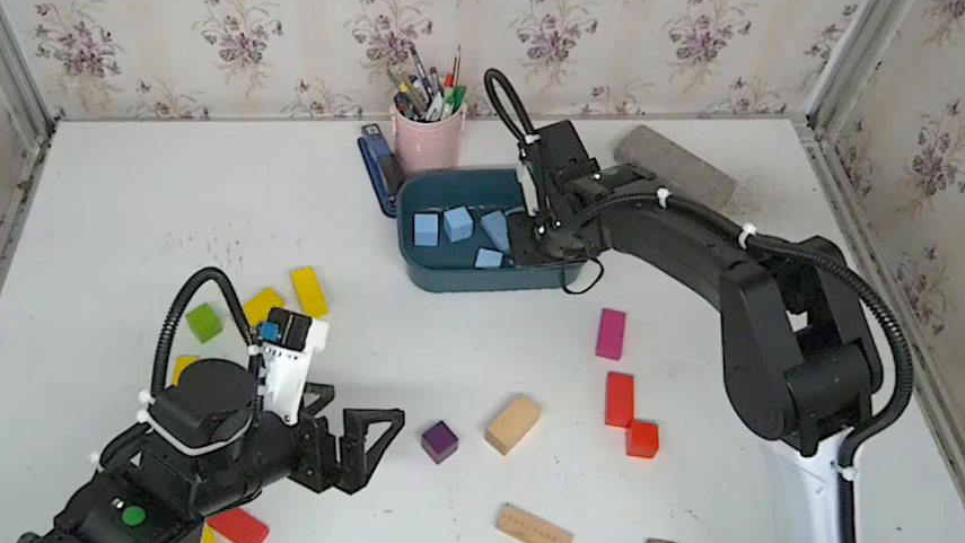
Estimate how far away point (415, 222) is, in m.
1.067
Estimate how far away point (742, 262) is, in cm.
60.2
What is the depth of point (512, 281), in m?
1.042
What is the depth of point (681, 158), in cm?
115.1
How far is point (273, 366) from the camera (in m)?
0.692
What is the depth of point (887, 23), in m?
1.108
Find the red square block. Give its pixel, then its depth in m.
(642, 438), 0.902 m
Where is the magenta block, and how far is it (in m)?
(611, 326), 0.999 m
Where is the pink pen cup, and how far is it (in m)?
(419, 147), 1.132 m
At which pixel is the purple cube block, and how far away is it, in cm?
(438, 440), 89.0 cm
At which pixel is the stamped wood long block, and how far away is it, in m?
(516, 523), 0.844 m
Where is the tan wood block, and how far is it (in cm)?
(523, 411), 91.9 cm
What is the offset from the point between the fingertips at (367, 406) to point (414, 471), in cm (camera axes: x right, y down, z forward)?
4.5, 10.4, 13.3
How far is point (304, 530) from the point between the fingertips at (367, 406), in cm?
18.4
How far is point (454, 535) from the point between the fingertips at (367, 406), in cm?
18.9
